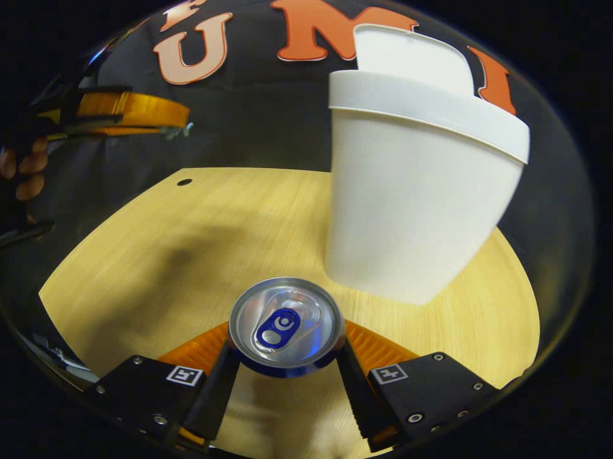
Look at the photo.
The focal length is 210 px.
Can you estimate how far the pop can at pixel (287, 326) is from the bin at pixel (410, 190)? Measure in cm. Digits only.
14.6
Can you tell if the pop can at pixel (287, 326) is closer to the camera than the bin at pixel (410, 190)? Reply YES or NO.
YES.
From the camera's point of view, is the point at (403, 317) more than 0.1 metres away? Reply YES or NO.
YES.
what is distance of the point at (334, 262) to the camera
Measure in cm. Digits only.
24.4
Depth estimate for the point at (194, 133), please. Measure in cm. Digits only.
50.9
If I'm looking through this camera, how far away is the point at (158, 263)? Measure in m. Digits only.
0.269
